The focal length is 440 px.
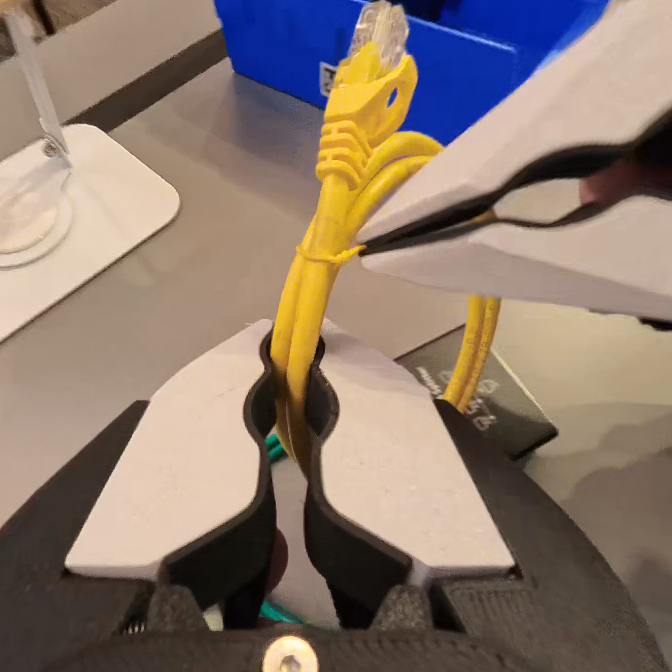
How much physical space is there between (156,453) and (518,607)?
61mm

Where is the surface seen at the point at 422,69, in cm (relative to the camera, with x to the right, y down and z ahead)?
(5.9, -19.4, 34.5)

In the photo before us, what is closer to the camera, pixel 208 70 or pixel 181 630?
pixel 181 630

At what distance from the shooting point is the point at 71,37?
1.597 ft

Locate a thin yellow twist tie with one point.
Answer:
[333,260]

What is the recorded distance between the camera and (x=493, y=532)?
6.9 cm

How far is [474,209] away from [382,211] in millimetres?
18

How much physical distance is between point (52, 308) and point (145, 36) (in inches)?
14.03

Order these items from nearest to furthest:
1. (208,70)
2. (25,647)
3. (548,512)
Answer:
1. (25,647)
2. (548,512)
3. (208,70)

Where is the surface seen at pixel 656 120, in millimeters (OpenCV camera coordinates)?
(54, -37, 85)

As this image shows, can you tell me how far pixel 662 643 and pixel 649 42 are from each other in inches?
10.90

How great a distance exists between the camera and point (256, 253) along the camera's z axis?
347 mm

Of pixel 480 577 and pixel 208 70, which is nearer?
pixel 480 577

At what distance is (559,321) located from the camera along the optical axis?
12.90 inches

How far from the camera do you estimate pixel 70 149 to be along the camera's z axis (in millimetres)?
390

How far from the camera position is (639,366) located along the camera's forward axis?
31.2 cm

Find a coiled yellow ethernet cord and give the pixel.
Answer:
(303, 288)

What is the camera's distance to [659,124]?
0.279ft

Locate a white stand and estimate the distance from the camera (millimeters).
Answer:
(21, 242), 328 millimeters

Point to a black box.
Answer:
(504, 403)

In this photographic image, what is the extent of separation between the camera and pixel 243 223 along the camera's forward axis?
361 millimetres
